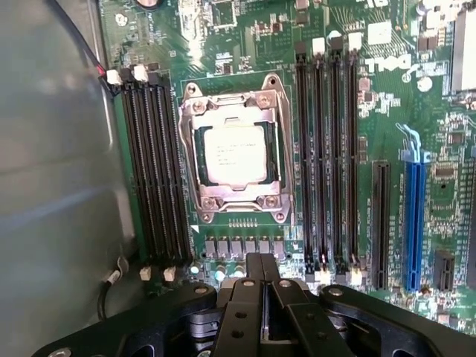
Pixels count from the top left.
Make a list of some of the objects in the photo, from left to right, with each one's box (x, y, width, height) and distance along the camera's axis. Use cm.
black cable: [46, 0, 60, 76]; 17.9 cm
black cable: [97, 280, 15, 41]; 21.1 cm
green motherboard: [100, 0, 376, 335]; 19.4 cm
black RAM slot: [123, 78, 69, 189]; 21.7 cm
metal CPU socket bracket: [178, 74, 115, 149]; 19.4 cm
black RAM slot: [295, 48, 20, 231]; 19.0 cm
black RAM slot: [313, 57, 16, 211]; 19.4 cm
black PCIe slot: [329, 51, 15, 219]; 17.8 cm
black RAM slot: [346, 51, 12, 215]; 19.1 cm
black RAM slot: [372, 162, 18, 128]; 18.8 cm
blue PCIe slot: [404, 162, 22, 130]; 18.2 cm

